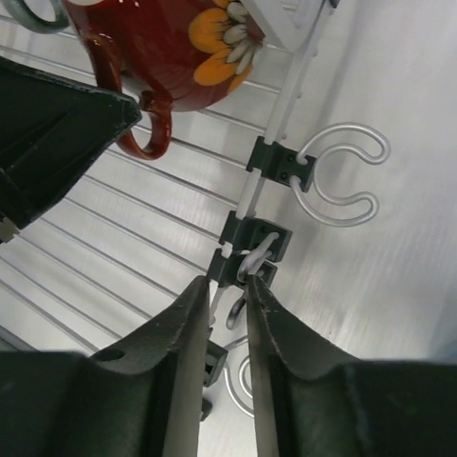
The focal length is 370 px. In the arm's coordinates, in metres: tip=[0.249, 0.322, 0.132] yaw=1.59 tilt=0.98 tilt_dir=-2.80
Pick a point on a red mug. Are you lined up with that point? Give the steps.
Red mug: at (182, 52)
Going straight down, the gripper lands at: (302, 267)
Error right in the picture ~ -0.029 m
Error up in the picture ~ 0.106 m
Picture right, in the arm's axes = (cos(yaw), sin(yaw)) = (cos(1.59), sin(1.59)) = (-0.019, 1.000)
Picture up, in the arm's axes = (-sin(yaw), cos(yaw)) = (-1.000, -0.019)
Move = error right * picture right + error up * picture up = -0.029 * (-0.019, 1.000) + 0.106 * (-1.000, -0.019) = (-0.105, -0.031) m
New position = tip + move = (0.249, 0.322) + (-0.105, -0.031) = (0.144, 0.291) m
Length of the move = sqrt((-0.105)**2 + (-0.031)**2) = 0.109 m
Lined up (within 0.02 m)? 0.109 >= 0.02, so no
